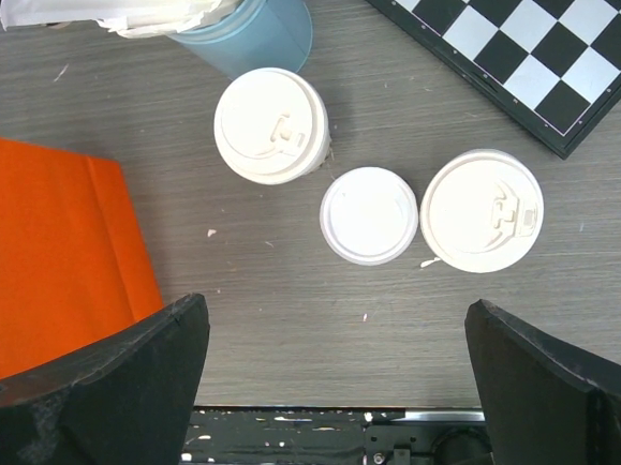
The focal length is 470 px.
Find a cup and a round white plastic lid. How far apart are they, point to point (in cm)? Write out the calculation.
Cup: at (261, 38), depth ≈ 36.1 cm
Round white plastic lid: at (272, 141), depth ≈ 35.3 cm
Difference in the image plane ≈ 8.4 cm
Depth difference = 36.1 − 35.3 = 0.8 cm
Distance = √(difference in the image plane² + depth difference²) = √(8.4² + 0.8²) = 8.4 cm
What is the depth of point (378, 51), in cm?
45.1
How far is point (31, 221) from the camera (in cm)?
37.0
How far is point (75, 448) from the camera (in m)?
0.075
